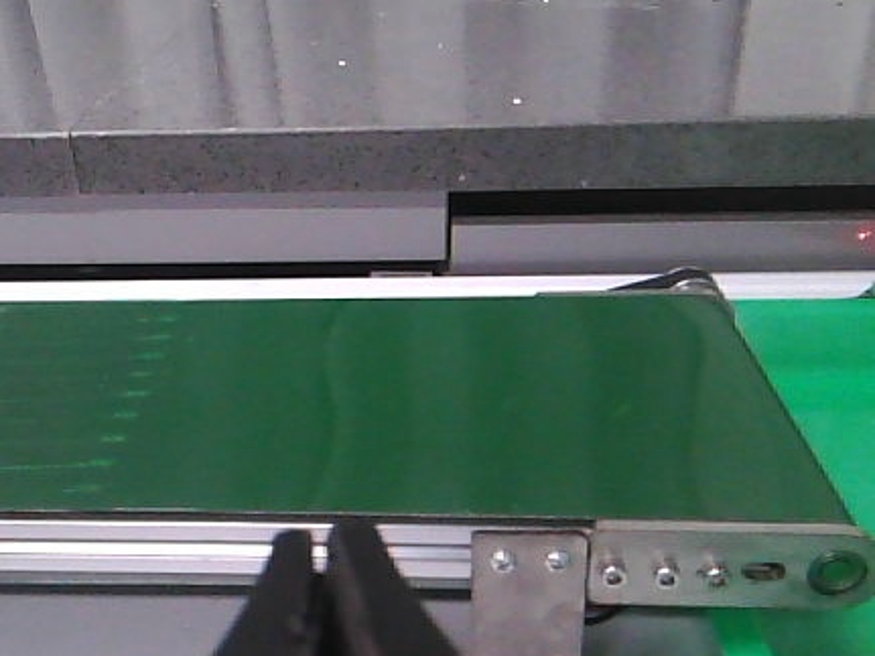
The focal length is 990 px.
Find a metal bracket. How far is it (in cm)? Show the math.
Pixel: (528, 573)
Endpoints: (474, 618), (583, 618)
Span in pixels = 583 − 474 = 109 px
Actual span ≈ 3.3 cm
Distance = focal length × actual span / span in pixels = 990 × 3.3 / 109 = 30.0 cm
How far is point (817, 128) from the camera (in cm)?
54.8
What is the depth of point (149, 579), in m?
0.327
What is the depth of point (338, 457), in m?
0.334
